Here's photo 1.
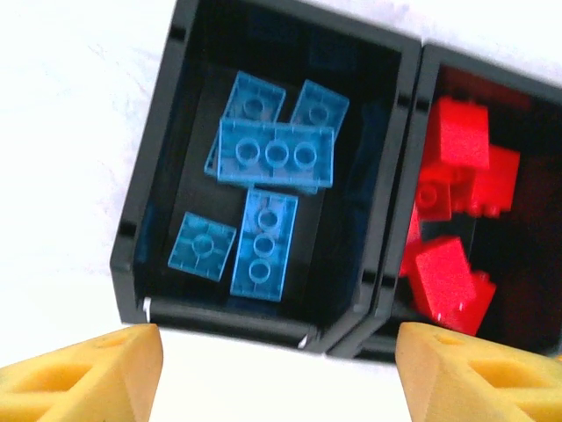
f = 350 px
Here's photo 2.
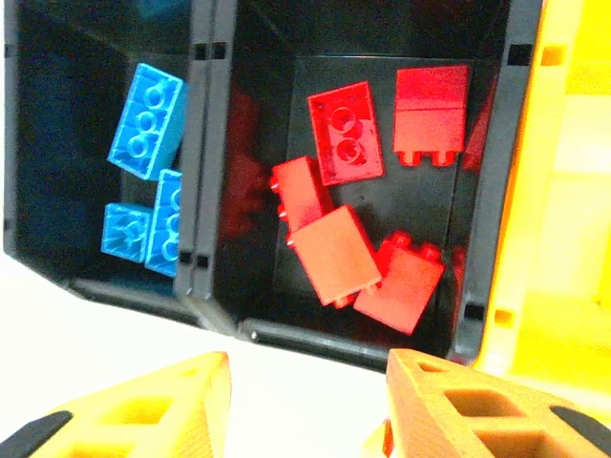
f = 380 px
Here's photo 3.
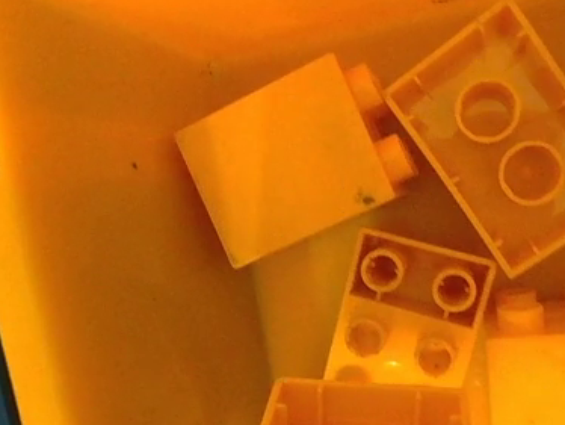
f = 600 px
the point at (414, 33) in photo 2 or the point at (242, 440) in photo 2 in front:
point at (414, 33) in photo 2
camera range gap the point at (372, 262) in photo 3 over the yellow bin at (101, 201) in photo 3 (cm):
2.6
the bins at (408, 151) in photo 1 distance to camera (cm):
17.1
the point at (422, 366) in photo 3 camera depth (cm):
13.2
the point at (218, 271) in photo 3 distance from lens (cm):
14.0
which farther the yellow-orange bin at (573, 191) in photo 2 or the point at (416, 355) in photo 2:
yellow-orange bin at (573, 191) in photo 2
